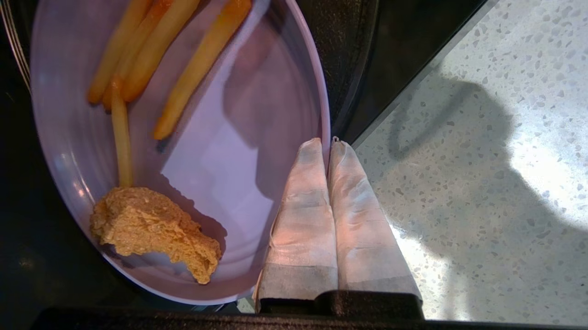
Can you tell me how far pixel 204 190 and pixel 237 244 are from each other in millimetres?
40

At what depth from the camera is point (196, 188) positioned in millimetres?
191

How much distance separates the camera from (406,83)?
12.7cm

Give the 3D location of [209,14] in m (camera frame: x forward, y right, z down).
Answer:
(0.159, -0.046, -0.083)

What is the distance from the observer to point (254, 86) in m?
0.163

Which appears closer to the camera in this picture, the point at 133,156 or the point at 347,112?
the point at 347,112

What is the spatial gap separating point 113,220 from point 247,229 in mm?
77

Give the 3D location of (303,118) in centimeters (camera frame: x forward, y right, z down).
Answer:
(15.0, 0.4, -2.5)

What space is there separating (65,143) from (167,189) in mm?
73

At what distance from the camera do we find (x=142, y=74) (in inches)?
6.98

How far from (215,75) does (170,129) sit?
0.045 metres

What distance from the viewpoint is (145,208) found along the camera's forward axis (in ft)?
0.563

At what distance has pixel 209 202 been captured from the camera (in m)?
0.189

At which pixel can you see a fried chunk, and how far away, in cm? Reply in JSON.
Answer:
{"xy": [151, 229], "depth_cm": 17.1}

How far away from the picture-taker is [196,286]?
185 mm

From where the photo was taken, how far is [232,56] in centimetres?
16.2
